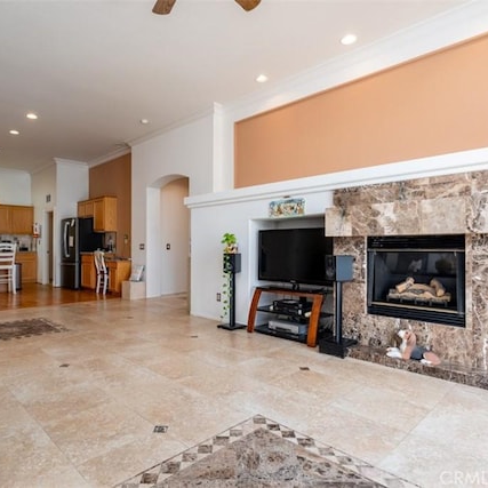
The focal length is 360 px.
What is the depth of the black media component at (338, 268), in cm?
374.8
